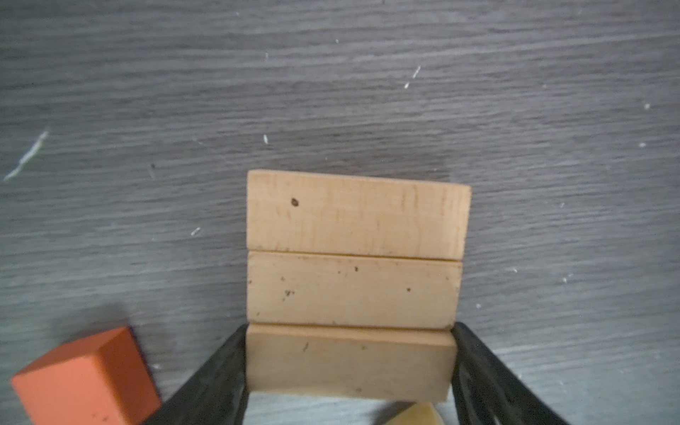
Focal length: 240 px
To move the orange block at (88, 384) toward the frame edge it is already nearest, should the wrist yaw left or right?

Right.

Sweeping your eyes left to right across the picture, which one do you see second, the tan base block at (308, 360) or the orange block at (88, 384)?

The tan base block.

